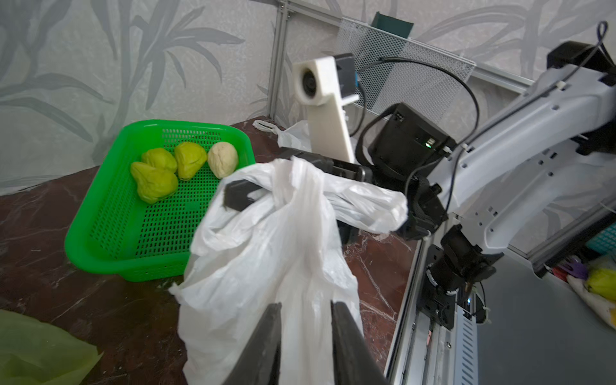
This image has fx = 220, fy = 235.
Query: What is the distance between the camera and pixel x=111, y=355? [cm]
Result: 28.2 cm
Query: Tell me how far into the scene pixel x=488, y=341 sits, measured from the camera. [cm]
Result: 42.4 cm
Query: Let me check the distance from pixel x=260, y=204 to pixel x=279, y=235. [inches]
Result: 0.9 in
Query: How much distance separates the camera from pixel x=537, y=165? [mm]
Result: 303 mm
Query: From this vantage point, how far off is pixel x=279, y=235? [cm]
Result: 14.0 cm
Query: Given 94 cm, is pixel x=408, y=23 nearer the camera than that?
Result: yes
